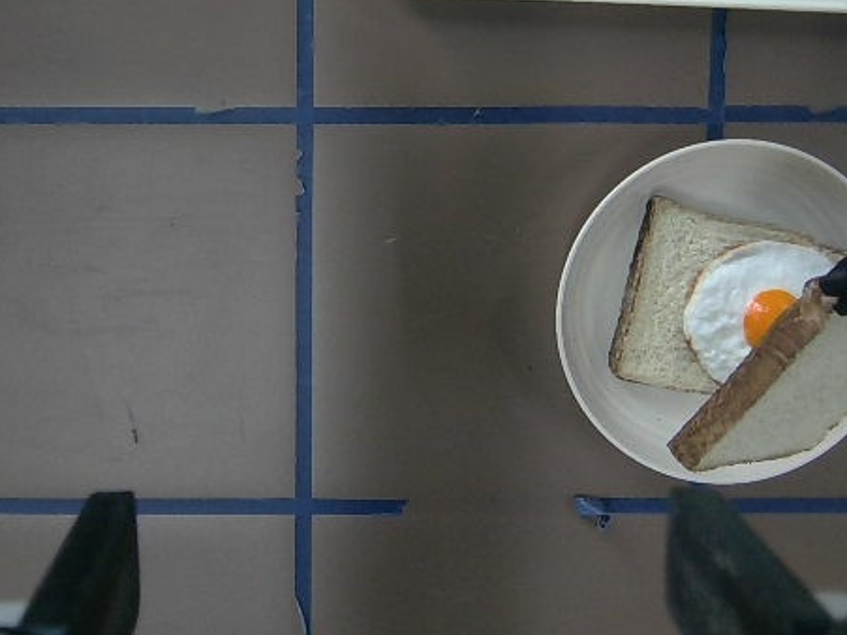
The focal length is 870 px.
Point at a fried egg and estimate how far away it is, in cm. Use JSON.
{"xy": [750, 307], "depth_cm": 49.3}
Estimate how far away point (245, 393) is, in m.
0.53
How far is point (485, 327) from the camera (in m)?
0.53
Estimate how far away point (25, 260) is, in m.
0.52
